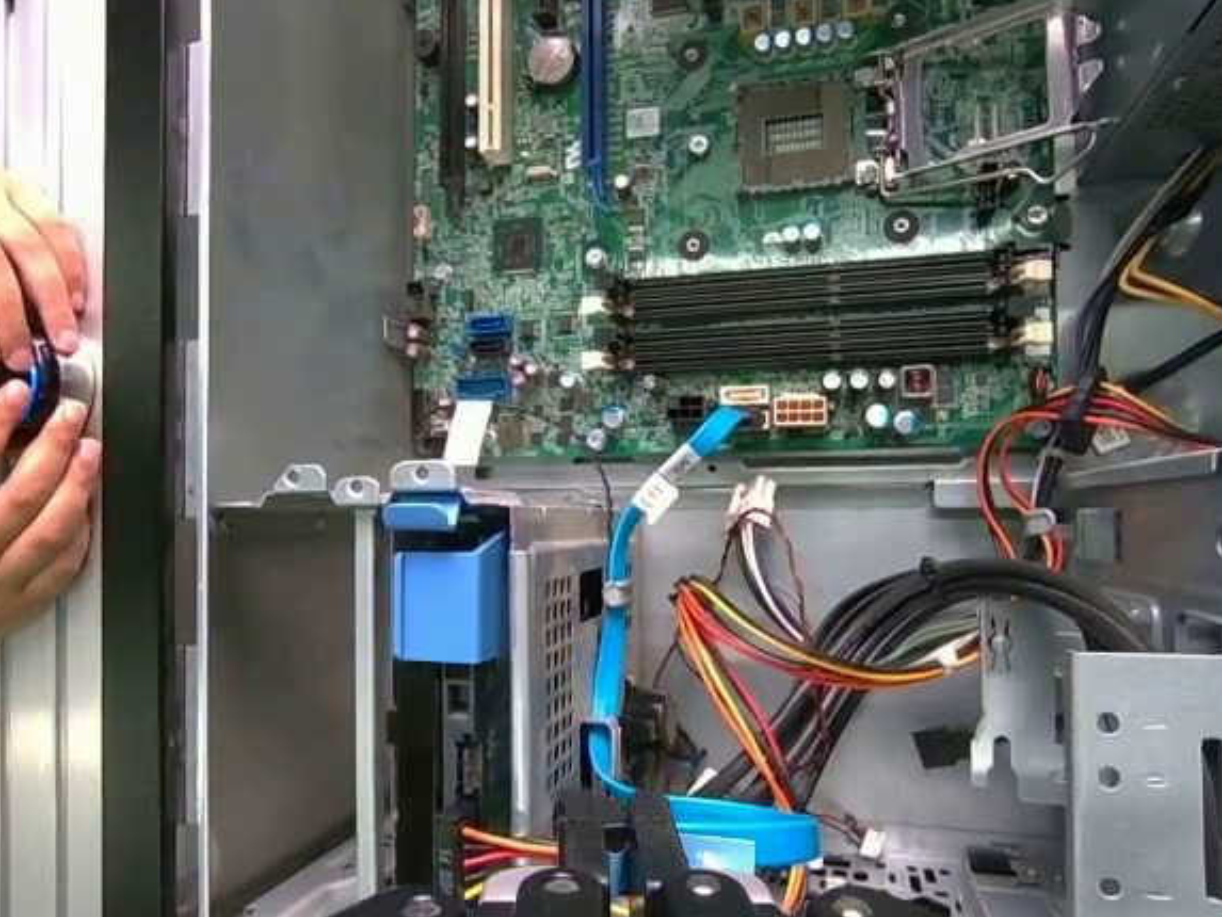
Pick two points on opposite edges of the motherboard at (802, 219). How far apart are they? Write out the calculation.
Actual span ≈ 24.1 cm
Edges: (414, 219), (1054, 219)
Apparent span = 1054 - 414 = 640 px
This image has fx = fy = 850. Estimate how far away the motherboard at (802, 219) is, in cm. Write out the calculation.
Depth = focal length * actual span / apparent span = 850 * 24.1 / 640 = 32.0 cm
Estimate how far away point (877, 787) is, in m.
0.32
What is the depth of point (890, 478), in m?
0.31
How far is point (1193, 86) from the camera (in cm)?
22.8
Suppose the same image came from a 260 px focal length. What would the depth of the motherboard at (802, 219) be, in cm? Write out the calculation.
Depth = focal length * actual span / apparent span = 260 * 24.1 / 640 = 9.8 cm
